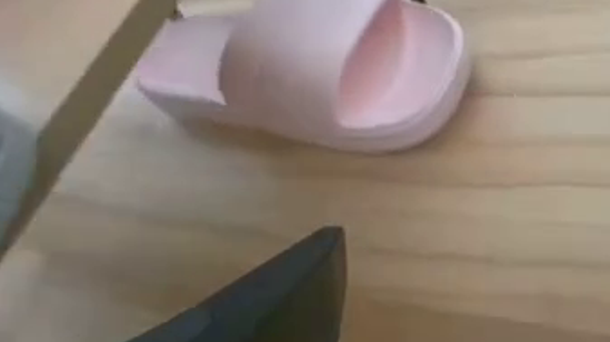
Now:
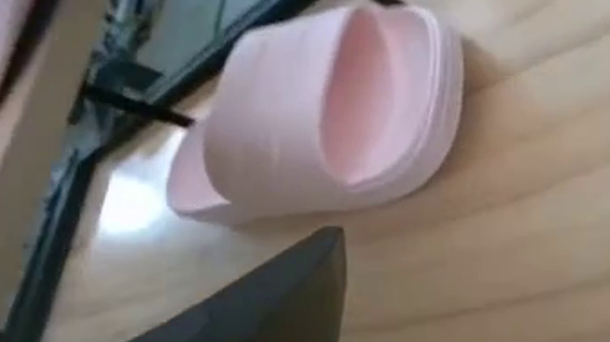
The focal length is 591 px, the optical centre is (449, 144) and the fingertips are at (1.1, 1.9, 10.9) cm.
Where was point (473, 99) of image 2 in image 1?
[466, 100]
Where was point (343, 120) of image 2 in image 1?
[353, 74]
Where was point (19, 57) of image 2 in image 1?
out of view
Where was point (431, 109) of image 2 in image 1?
[440, 96]
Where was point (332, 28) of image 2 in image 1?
out of view
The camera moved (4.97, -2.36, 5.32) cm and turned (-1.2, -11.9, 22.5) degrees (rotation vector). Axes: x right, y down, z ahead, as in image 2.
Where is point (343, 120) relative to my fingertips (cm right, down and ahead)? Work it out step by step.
Match in image 1: (353, 74)
Lens distortion: small
Without the rotation = (353, 74) rotated by (1.2, 11.9, -22.5) degrees = (452, 81)
Parallax in x = 452 − 343 = 109 px
Pixels from centre = 452 − 449 = 3 px
Depth = (focal length × move right − pixels from centre × move ahead) ÷ parallax = (591 × 4.97 − 3 × 5.32) ÷ 109 = (2937.27 − 15.96) ÷ 109 = 2921.31 ÷ 109 = 26.8 cm
Right of the camera = (x − centre x) × depth ÷ focal length = (343 − 449) × 26.8 ÷ 591 = -4.8 cm
Down from the camera = (y − centre y) × depth ÷ focal length = (120 − 144) × 26.8 ÷ 591 = -1.1 cm
From the fingertips = (right, down, depth) − fingertips = (-4.8, -1.1, 26.8) − (1.1, 1.9, 10.9) = (-5.9, -3.0, 15.9) cm
If I closed now, would that point be between the fingertips? no
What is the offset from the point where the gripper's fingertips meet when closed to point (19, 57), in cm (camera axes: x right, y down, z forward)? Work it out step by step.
Match in image 1: out of view, so can't triangulate
Depth ≈ 20.3 cm
Right of the camera ≈ -15.0 cm
Down from the camera ≈ -3.1 cm
From the fingertips = (right, down, depth) − fingertips = (-15.0, -3.1, 20.3) − (1.1, 1.9, 10.9) = (-16.1, -5.0, 9.4) cm
If I closed now, would that point be between the fingertips? no
